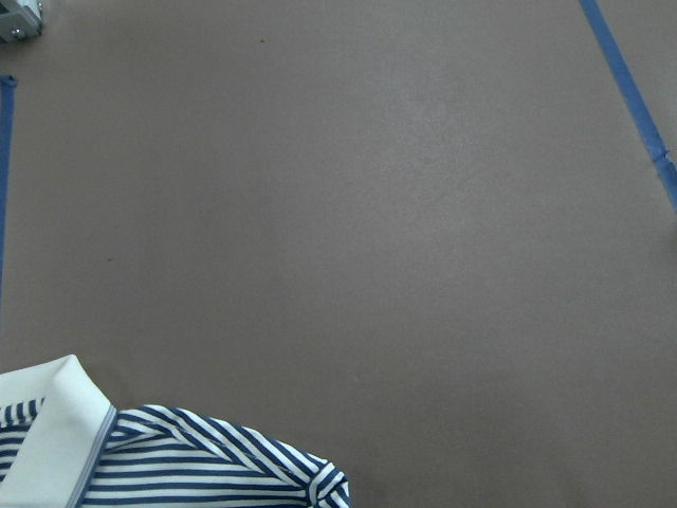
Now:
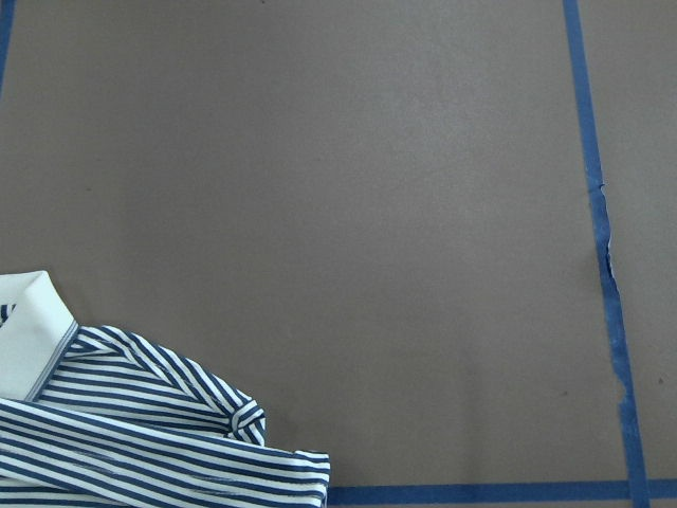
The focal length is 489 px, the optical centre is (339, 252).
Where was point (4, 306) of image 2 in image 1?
[33, 401]
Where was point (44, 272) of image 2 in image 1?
[72, 356]
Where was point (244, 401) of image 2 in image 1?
[320, 466]
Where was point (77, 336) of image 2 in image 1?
[117, 422]
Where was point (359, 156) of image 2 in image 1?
[392, 171]
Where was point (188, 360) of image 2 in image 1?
[246, 428]
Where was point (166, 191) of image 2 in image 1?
[193, 245]
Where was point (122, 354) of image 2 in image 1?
[169, 434]
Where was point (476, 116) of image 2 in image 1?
[509, 108]
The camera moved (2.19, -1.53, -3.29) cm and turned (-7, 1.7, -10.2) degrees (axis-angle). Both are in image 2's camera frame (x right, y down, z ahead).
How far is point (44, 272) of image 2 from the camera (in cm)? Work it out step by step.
In image 1: (72, 356)
Lens distortion: small
Corrected for the turn = (72, 356) rotated by (7, -1.7, 10.2) degrees = (47, 246)
Disparity in y = 246 − 272 = -26 px
Pixels from centre = 246 − 252 = -6 px
Depth = (focal length × move down − pixels from centre × move ahead) ÷ disparity = (489 × (-1.53) − (-6) × (-3.29)) ÷ (-26) = (-748.17 − 19.74) ÷ (-26) = -767.91 ÷ (-26) = 29.5 cm
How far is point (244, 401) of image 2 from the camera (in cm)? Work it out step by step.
In image 1: (320, 466)
Lens distortion: small
Corrected for the turn = (320, 466) rotated by (7, -1.7, 10.2) degrees = (276, 391)
Disparity in x = 276 − 244 = 32 px
Pixels from centre = 276 − 339 = -63 px
Depth = (focal length × move right − pixels from centre × move ahead) ÷ disparity = (489 × 2.19 − (-63) × (-3.29)) ÷ 32 = (1070.91 − 207.27) ÷ 32 = 863.64 ÷ 32 = 27.0 cm
